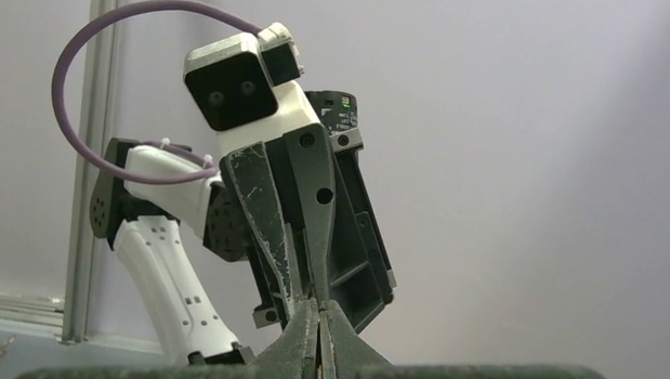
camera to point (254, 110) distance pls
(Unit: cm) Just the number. 26
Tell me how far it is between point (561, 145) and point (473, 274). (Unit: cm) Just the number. 24
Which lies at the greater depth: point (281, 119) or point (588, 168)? point (588, 168)
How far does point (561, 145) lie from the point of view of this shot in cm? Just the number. 74
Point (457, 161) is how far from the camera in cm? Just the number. 73
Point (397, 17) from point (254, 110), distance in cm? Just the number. 51
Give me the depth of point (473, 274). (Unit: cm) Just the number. 76
